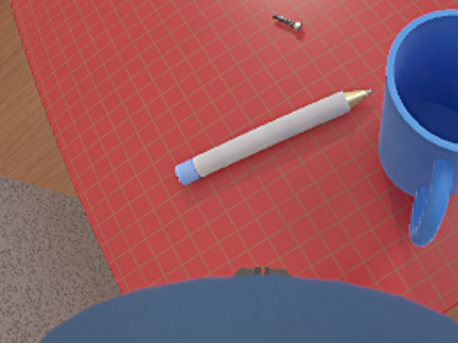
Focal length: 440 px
> Fingertips to the marker at column 267, row 135: how far, in mm? A rough figure will do.
about 183 millimeters
> How deep is the mug at column 457, row 103 relative to the fingertips, in the gripper's pointing direction, in mm? A rough figure will do.
about 166 millimeters
> How far in front of the tool tip does the spot at pixel column 160, row 232 sit along the approach axis, ignoring sideways offset, in mm? A rough figure will do.
about 177 millimeters
